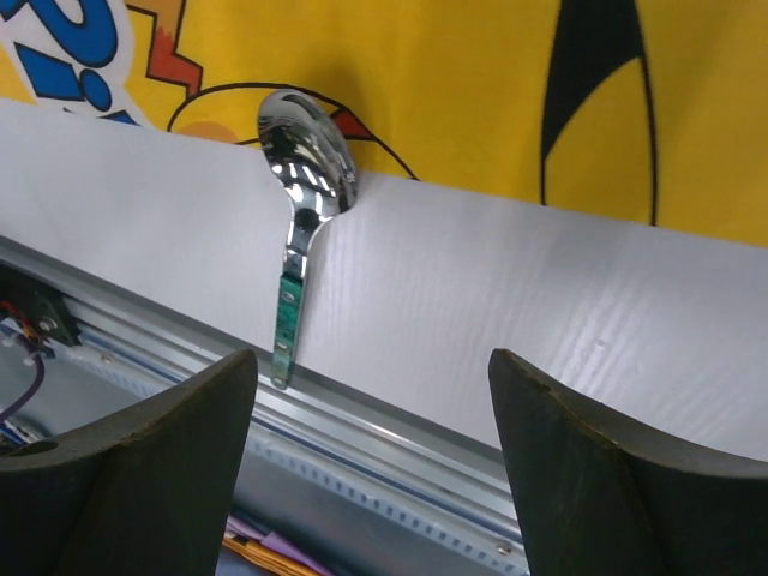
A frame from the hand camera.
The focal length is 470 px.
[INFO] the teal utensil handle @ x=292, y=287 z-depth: 22 cm
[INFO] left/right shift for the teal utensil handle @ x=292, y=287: left 4 cm
